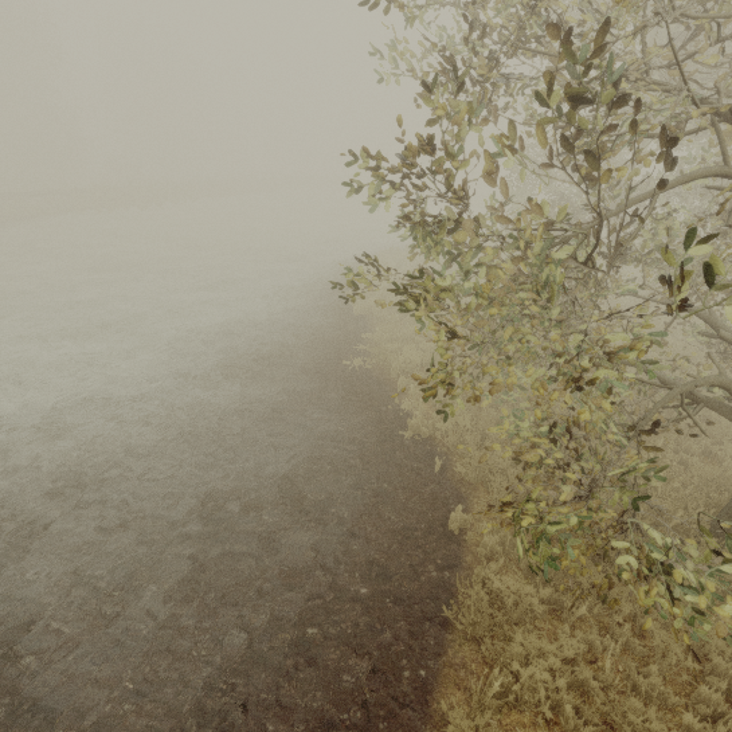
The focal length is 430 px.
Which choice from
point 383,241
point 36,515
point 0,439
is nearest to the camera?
point 36,515

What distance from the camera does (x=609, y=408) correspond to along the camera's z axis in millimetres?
2828

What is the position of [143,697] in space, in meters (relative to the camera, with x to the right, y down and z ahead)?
(-2.11, 3.16, 4.17)

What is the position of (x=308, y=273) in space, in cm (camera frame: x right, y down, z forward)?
(-243, -396, 1854)

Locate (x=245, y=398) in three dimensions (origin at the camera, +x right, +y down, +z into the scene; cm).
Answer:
(-252, 68, 916)

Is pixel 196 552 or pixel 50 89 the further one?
pixel 50 89

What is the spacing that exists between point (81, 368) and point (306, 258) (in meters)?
12.7

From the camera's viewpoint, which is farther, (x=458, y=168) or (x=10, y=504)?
(x=10, y=504)

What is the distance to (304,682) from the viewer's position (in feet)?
14.0

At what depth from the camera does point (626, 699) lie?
12.9 ft

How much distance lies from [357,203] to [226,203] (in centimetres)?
1368

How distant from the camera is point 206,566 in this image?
548 cm

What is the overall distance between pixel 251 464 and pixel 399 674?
13.0 feet

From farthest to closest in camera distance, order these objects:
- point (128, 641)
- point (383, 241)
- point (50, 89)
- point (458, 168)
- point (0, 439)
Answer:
point (50, 89)
point (383, 241)
point (0, 439)
point (128, 641)
point (458, 168)

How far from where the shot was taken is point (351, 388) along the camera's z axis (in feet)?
31.5

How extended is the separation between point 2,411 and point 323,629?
25.5ft

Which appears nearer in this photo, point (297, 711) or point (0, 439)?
point (297, 711)

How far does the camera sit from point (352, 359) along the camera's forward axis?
10.9 meters

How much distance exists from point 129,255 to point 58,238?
582cm

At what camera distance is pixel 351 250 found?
2325cm

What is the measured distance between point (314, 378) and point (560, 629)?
6.83 meters

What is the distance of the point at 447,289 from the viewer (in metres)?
4.09
